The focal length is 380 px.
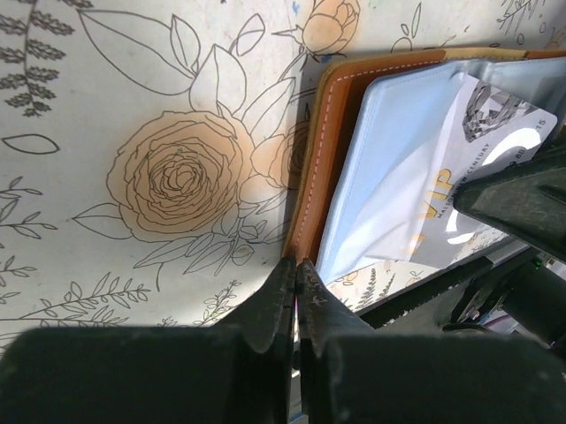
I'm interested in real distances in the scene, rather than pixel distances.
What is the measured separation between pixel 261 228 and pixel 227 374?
0.101 m

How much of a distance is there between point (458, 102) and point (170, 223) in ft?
0.362

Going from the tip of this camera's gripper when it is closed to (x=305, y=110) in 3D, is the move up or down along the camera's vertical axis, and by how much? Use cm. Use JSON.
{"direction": "up", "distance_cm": 5.1}

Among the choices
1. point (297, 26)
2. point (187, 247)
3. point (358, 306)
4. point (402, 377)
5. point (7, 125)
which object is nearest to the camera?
point (402, 377)

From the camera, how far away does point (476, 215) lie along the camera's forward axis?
16.5cm

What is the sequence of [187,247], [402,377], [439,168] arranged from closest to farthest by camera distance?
[402,377] → [187,247] → [439,168]

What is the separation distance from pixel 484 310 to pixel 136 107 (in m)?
0.392

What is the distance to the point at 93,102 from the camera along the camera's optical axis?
0.266 ft

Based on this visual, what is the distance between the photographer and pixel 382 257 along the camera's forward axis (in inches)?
6.97

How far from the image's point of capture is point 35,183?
0.276 ft

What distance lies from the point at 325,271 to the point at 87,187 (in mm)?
99

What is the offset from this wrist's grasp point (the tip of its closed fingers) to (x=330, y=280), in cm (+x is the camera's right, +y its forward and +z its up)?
(1.7, 1.9, -1.0)

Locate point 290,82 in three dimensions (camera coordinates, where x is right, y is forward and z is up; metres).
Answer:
(0.002, 0.106, 0.036)

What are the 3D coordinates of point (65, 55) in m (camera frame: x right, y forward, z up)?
(-0.041, 0.074, 0.030)

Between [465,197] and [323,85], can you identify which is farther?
[465,197]

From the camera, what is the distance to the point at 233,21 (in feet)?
0.287

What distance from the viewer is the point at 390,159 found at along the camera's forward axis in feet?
0.450

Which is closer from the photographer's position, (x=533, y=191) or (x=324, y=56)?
(x=324, y=56)

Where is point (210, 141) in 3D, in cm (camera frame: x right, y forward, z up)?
(-1.9, 10.2, 1.9)

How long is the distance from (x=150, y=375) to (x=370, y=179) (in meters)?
0.117

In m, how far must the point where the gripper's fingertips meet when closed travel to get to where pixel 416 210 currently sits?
0.062

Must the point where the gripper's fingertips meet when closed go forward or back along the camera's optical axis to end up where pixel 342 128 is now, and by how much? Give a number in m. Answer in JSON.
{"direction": "back", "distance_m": 0.028}

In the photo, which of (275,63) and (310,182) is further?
(310,182)

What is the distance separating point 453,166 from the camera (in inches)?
6.18

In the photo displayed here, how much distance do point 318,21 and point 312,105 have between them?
0.076 ft

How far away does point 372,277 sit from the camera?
20.8 cm

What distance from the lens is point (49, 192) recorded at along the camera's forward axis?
0.285 ft
